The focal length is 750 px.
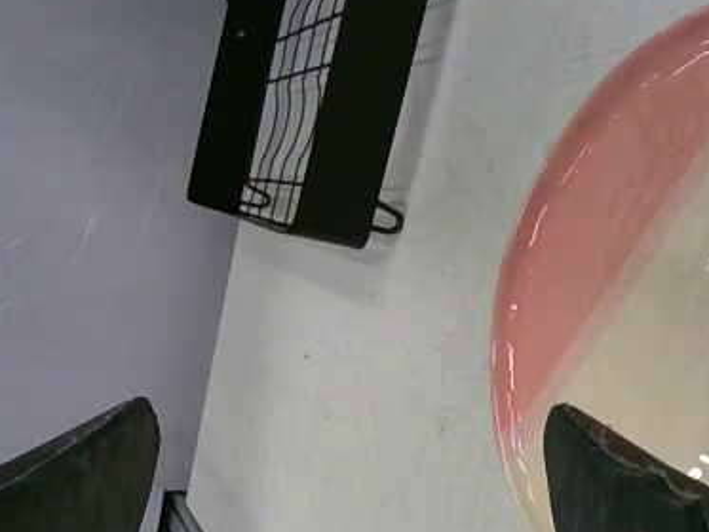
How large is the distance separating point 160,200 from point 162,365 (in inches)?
7.06

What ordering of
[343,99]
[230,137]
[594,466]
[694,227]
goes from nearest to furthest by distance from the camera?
[594,466] → [694,227] → [343,99] → [230,137]

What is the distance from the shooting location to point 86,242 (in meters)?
0.78

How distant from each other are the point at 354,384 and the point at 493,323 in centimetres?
18.3

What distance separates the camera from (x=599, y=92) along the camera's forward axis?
28.2 centimetres

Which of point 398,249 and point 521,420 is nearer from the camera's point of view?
point 521,420

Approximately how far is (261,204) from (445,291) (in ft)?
0.97

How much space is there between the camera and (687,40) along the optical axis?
252 millimetres

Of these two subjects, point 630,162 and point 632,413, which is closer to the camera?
point 632,413

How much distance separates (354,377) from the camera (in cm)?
48.6

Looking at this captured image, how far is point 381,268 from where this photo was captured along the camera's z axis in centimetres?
48.1

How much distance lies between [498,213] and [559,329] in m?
0.10

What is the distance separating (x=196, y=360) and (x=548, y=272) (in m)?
0.60

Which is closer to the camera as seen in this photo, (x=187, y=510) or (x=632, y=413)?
(x=632, y=413)

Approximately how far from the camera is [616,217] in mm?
273

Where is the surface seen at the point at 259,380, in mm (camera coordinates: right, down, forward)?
(-83, 101, 651)

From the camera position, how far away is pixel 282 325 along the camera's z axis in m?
0.63

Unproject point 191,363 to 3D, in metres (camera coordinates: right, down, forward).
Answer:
(-0.182, 0.110, 0.832)

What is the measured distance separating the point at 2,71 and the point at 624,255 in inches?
26.20

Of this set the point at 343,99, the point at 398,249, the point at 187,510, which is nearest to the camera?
the point at 343,99

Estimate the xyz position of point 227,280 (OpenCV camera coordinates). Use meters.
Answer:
(-0.142, 0.017, 0.841)

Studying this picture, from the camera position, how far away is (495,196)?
382 millimetres

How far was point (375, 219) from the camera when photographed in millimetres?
492
